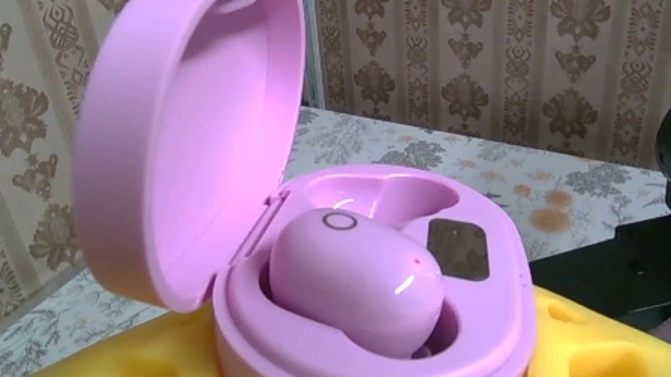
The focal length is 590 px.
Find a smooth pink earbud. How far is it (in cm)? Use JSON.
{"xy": [345, 271], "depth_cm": 7.0}
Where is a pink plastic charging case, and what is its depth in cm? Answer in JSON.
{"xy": [195, 89], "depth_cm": 8.4}
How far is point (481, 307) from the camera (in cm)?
7.1
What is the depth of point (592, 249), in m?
0.238
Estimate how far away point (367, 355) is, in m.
0.065
